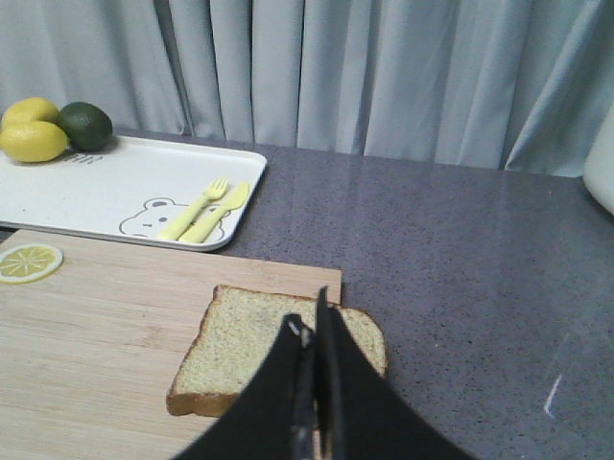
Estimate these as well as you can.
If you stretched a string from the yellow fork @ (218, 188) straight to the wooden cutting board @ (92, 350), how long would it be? About 30.1cm.
